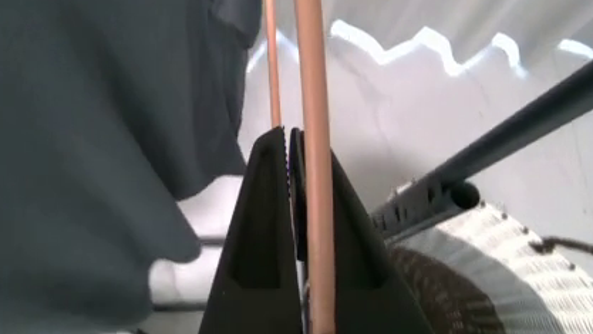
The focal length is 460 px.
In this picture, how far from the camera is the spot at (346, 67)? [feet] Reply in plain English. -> It's about 4.2 ft away.
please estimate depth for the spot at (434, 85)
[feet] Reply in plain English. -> Around 4.3 ft.
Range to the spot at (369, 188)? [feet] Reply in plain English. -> Depth: 3.9 ft.
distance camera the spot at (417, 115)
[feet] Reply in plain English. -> The spot at (417, 115) sits about 4.2 ft away.
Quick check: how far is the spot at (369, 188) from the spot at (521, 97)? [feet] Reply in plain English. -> The distance is about 1.8 ft.
